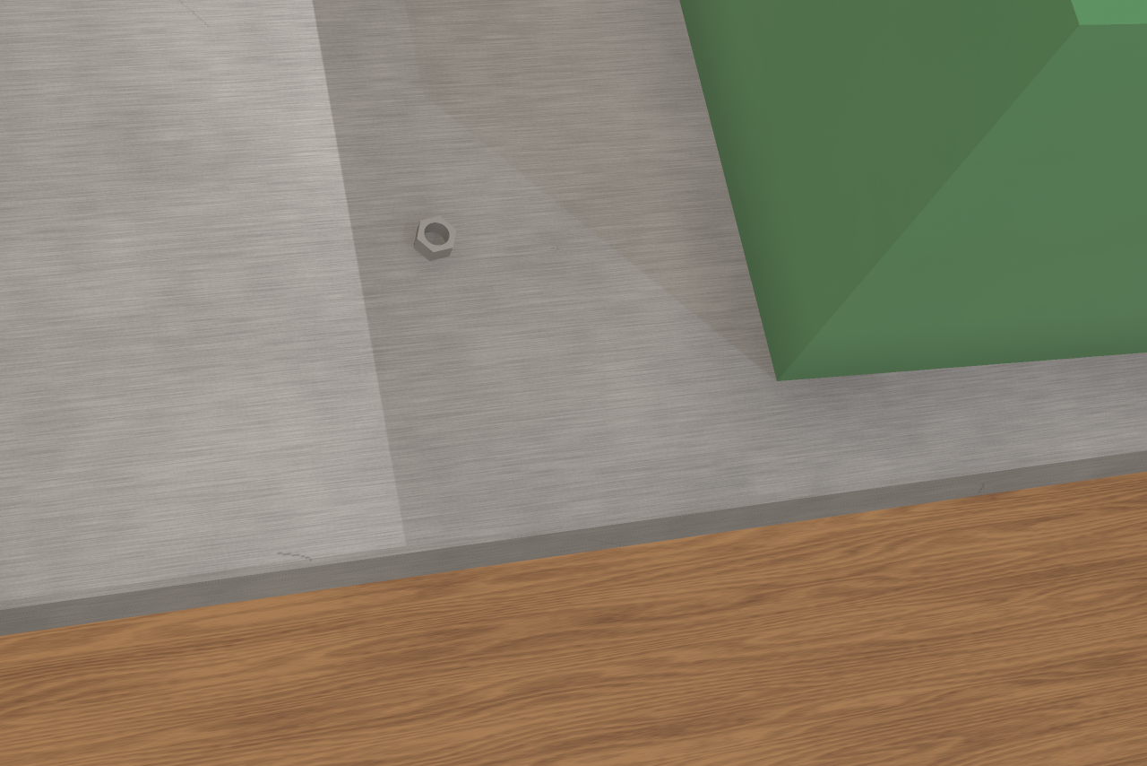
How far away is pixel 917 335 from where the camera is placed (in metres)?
0.68

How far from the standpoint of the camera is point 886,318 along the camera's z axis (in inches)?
26.01

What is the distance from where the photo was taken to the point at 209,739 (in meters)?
1.23

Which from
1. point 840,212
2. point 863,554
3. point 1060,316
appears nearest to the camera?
point 840,212

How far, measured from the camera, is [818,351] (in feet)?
2.22

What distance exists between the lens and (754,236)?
0.70 m

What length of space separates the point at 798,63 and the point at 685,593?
0.75 meters

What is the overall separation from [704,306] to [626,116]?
8.0 centimetres

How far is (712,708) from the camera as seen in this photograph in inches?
52.41

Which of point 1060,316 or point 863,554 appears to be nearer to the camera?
point 1060,316

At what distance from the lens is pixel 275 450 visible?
24.93 inches

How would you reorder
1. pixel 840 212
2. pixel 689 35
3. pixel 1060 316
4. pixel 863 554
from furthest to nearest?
pixel 863 554
pixel 689 35
pixel 1060 316
pixel 840 212

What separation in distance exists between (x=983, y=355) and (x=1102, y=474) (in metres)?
0.08

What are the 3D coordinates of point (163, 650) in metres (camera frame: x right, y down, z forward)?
(-0.261, 0.170, 1.248)

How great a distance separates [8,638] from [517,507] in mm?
678

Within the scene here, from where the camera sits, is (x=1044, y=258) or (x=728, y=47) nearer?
(x=1044, y=258)

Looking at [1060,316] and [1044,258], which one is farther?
[1060,316]

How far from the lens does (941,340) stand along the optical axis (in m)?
0.69

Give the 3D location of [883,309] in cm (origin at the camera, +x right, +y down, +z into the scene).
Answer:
(10.3, -2.4, 65.3)

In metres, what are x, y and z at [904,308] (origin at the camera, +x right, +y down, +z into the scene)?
(0.111, -0.025, 0.655)

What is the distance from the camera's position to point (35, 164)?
0.65 meters

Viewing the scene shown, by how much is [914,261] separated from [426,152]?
18.2 centimetres

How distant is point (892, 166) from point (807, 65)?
0.07 meters
